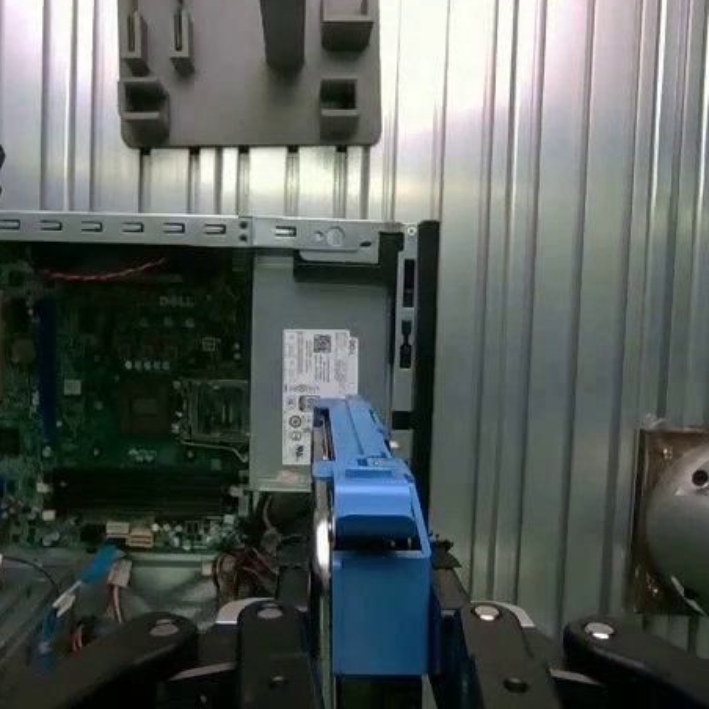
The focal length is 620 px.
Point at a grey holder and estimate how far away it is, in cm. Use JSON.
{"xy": [248, 50], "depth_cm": 49.1}
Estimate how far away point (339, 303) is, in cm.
35.0
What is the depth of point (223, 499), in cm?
49.1
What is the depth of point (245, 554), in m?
0.469
